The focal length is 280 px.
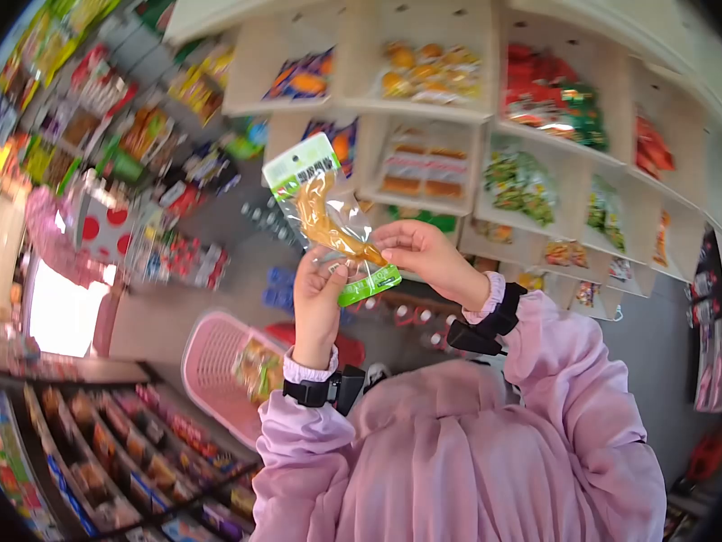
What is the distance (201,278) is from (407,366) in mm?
1251

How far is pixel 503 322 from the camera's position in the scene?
27.7cm

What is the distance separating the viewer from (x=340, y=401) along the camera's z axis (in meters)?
0.34

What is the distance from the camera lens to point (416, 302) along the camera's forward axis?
3.665 ft

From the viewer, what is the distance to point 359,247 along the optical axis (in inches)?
12.82

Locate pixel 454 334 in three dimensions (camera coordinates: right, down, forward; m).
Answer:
(0.113, 0.077, 0.317)

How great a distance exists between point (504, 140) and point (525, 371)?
496 mm

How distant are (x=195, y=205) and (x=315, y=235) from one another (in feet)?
3.37

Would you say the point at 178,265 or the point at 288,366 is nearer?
the point at 288,366

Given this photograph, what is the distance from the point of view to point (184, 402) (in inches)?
51.56

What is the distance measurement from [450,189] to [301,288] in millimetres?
375

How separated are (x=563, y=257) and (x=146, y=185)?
1.50 meters

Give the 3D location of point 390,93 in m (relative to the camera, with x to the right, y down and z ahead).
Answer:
(0.046, -0.276, 0.368)

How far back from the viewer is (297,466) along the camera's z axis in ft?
0.89

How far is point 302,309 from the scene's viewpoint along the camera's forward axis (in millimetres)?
317

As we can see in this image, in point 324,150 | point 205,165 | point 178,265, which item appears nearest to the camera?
point 324,150

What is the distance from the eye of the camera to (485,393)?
1.269 ft

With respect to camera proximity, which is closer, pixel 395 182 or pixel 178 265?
pixel 395 182

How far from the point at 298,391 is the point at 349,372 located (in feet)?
0.24

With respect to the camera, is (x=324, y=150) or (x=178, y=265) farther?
(x=178, y=265)

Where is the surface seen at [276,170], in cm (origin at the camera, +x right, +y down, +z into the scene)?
(-10.1, -12.0, 30.8)

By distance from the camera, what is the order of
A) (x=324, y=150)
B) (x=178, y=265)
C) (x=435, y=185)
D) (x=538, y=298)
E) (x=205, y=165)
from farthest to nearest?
1. (x=178, y=265)
2. (x=205, y=165)
3. (x=435, y=185)
4. (x=324, y=150)
5. (x=538, y=298)

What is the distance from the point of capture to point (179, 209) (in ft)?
3.31
